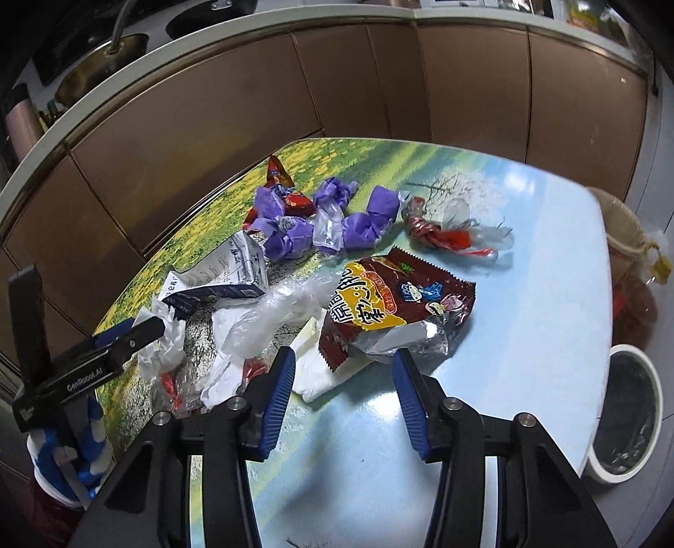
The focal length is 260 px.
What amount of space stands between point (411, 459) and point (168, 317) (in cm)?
22.8

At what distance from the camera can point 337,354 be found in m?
0.136

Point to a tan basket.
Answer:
(619, 236)

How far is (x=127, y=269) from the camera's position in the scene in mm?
431

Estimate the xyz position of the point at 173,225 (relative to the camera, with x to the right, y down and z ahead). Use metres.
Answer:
(-0.377, -0.138, 0.479)

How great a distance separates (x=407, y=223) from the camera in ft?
0.734

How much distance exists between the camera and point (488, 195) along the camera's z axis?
249mm

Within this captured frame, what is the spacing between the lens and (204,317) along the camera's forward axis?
238 mm

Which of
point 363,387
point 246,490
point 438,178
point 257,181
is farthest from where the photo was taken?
point 257,181

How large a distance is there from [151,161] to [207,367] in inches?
17.89

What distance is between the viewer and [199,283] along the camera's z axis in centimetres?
23.2

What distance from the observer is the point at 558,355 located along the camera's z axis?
0.437 feet

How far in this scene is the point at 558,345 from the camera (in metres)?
0.137

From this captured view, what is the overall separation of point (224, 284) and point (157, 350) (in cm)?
9.3

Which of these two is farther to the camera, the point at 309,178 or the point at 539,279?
the point at 309,178

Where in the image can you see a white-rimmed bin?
(627, 413)

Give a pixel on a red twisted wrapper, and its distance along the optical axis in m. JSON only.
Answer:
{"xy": [442, 236], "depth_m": 0.196}

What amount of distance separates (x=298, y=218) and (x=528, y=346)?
229 millimetres

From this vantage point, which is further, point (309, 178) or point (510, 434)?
point (309, 178)

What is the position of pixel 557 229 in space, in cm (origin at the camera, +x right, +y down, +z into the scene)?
(22.2, -6.0, 19.6)

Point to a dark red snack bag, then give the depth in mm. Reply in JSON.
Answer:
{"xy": [391, 307], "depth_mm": 151}
